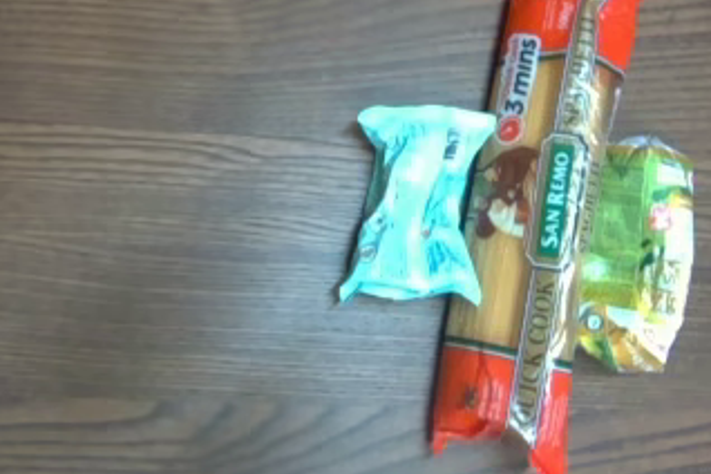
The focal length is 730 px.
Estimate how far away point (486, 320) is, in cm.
41.2
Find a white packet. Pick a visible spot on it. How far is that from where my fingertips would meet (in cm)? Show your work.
Where the fingertips would meet: at (321, 413), depth ≈ 9.5 cm
White packet: at (408, 258), depth ≈ 42.1 cm
Ahead = object depth - fingertip depth = 42.1 - 9.5 = 32.6 cm
Right of the fingertips ≈ 4.7 cm
Down from the fingertips ≈ 2.5 cm
Distance = √(ahead² + right² + down²) = √(32.6² + 4.7² + 2.5²) = 33.0 cm
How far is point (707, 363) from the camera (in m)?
0.454
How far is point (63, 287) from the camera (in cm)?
43.4
